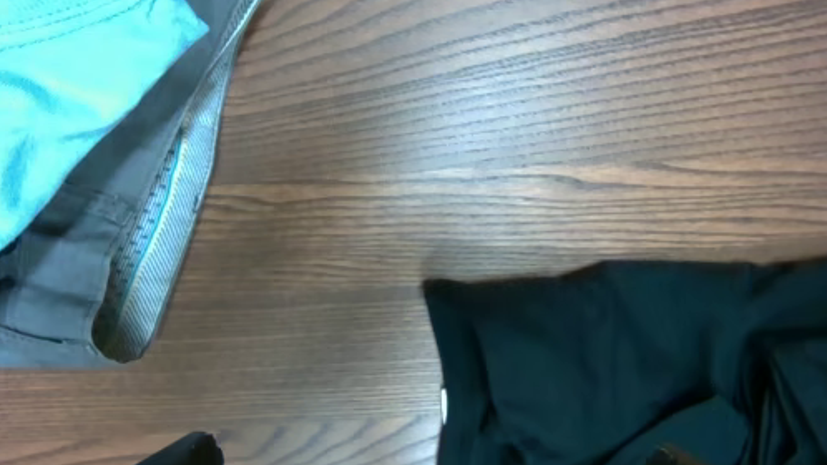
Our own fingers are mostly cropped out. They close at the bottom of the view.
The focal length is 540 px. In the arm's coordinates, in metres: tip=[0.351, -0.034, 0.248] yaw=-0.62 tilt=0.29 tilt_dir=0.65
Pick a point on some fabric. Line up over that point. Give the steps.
Fabric: at (40, 48)
Where the gripper would land: (400, 252)
Gap right in the picture ≈ -0.118 m
Gap up in the picture ≈ 0.089 m
Picture right, in the arm's axes = (cos(yaw), sin(yaw)) = (cos(-0.62), sin(-0.62)) = (0.814, -0.581)
Picture up, in the arm's axes = (-sin(yaw), cos(yaw)) = (0.581, 0.814)
Move = gap right × picture right + gap up × picture up = -0.118 × (0.814, -0.581) + 0.089 × (0.581, 0.814) = (-0.044, 0.141) m
Target = tip + move = (0.351, -0.034) + (-0.044, 0.141) = (0.307, 0.107) m
Distance to move = √((-0.044)² + 0.141²) = 0.148 m
Lined up to begin with (within 0.02 m)? 0.148 ≥ 0.02, so no
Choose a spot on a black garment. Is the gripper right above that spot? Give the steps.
Black garment: at (782, 367)
Where the gripper would land: (400, 252)
Gap right in the picture ≈ 0.234 m
Gap up in the picture ≈ -0.066 m
Picture right, in the arm's axes = (cos(yaw), sin(yaw)) = (cos(-0.62), sin(-0.62)) = (0.814, -0.581)
Picture up, in the arm's axes = (-sin(yaw), cos(yaw)) = (0.581, 0.814)
Move = gap right × picture right + gap up × picture up = 0.234 × (0.814, -0.581) + (-0.066) × (0.581, 0.814) = (0.152, -0.190) m
Target = tip + move = (0.351, -0.034) + (0.152, -0.190) = (0.503, -0.224) m
Distance to move = √(0.152² + (-0.190)²) = 0.243 m
Lined up (within 0.02 m)? 0.243 ≥ 0.02, so no
